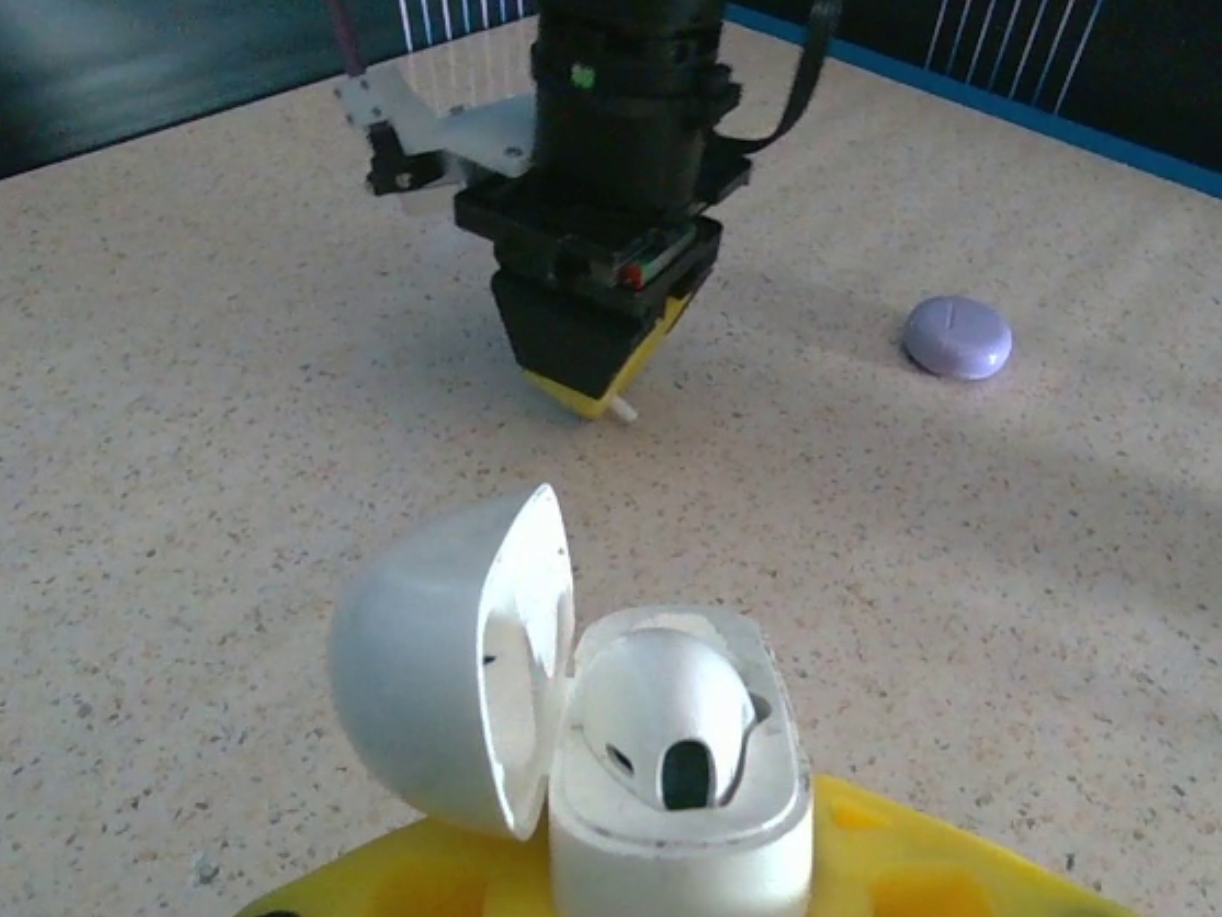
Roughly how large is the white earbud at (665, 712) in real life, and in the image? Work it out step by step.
Actual size ≈ 1.5 cm
Edge pixels: (603, 650), (736, 783)
Size in the image = √((736 − 603)² + (783 − 650)²) = 188 px
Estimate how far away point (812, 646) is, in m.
0.30
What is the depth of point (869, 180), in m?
0.53
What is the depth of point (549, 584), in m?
0.09
